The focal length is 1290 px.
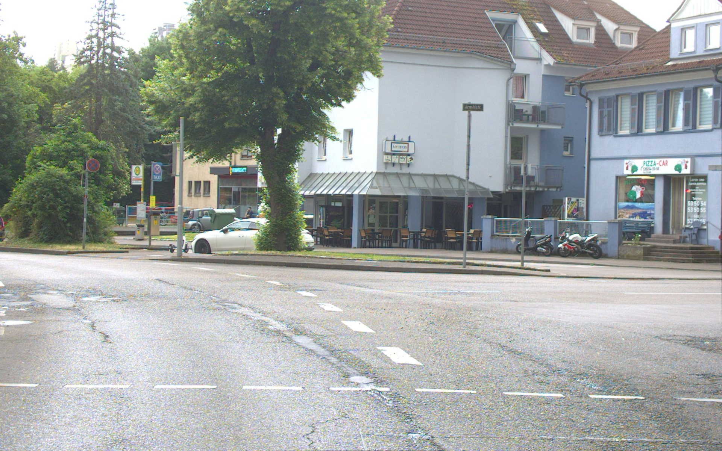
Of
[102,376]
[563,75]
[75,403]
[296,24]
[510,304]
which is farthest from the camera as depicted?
[563,75]

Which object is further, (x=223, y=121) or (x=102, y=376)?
(x=223, y=121)

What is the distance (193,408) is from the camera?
9.35 m

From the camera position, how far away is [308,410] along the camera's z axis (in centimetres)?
945

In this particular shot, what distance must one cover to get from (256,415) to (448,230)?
49256 millimetres

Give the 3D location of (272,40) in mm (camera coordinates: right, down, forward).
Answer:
(-2427, -5060, 36240)

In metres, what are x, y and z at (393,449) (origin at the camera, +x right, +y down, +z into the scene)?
(0.22, 1.41, 7.98)

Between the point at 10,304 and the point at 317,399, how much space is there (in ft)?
33.1

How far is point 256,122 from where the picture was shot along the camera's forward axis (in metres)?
37.3

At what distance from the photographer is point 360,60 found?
38.6 metres

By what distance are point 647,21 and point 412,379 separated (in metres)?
57.6

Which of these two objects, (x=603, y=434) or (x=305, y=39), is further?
(x=305, y=39)

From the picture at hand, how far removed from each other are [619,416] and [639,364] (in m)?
3.69

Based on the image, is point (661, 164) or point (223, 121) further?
point (661, 164)

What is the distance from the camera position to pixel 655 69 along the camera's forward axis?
5147 centimetres

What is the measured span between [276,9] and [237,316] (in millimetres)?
17097

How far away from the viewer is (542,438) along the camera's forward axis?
8.55m

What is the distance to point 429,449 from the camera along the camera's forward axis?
800 centimetres

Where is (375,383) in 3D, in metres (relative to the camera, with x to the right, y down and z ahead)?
(0.14, 1.38, 11.03)

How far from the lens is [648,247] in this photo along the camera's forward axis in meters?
47.8

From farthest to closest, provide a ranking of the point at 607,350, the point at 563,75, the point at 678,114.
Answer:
the point at 563,75
the point at 678,114
the point at 607,350

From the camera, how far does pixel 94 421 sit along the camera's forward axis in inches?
349

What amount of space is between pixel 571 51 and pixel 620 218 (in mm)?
10647
